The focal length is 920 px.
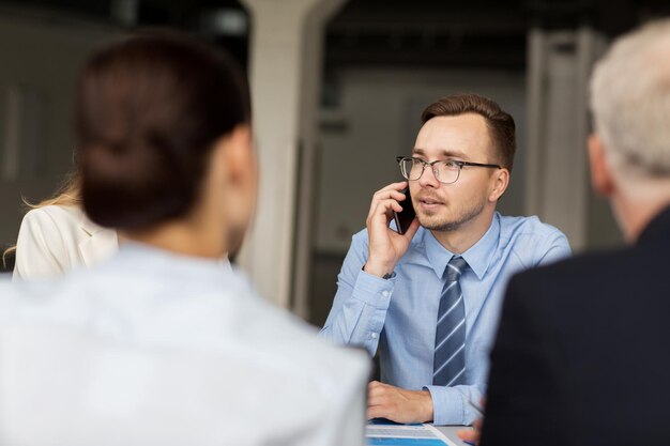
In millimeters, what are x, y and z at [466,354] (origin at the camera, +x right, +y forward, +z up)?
(395, 2783, -397)

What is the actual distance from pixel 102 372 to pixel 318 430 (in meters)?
0.27

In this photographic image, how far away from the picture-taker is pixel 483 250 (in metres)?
2.91

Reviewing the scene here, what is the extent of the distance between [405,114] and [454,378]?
1746 cm

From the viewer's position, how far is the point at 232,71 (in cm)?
126

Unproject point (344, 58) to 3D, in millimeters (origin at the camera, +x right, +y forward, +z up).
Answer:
(175, 17750, 3169)

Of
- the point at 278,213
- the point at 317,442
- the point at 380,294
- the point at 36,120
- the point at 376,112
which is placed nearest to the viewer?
the point at 317,442

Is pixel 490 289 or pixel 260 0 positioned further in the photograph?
pixel 260 0

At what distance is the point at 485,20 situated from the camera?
14.1 m

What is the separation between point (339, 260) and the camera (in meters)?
20.3

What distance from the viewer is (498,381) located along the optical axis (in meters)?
1.40

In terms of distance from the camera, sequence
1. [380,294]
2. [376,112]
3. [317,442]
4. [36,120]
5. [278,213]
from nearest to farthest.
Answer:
[317,442] < [380,294] < [278,213] < [36,120] < [376,112]

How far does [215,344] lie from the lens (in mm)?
1099

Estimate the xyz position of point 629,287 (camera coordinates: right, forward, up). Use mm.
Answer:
(413, 1293, -90)

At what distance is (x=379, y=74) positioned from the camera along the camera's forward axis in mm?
19953

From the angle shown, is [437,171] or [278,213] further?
[278,213]

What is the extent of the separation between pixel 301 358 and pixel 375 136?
19.3 m

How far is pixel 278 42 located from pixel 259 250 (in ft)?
6.37

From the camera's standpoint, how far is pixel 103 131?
121cm

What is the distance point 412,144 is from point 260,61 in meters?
5.62

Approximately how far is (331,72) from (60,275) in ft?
55.5

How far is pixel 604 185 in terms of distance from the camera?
4.83ft
